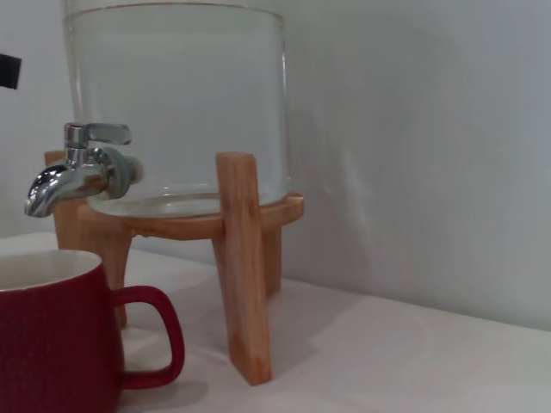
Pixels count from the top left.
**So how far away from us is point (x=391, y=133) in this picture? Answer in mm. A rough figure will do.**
Approximately 448 millimeters.

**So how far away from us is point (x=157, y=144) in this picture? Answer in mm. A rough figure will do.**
Approximately 334 millimeters.

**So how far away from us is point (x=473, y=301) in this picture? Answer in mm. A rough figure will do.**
Approximately 439 millimeters.

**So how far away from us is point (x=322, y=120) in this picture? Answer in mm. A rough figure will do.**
Approximately 484 millimeters.

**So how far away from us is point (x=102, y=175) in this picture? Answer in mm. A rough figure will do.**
Approximately 328 millimeters.

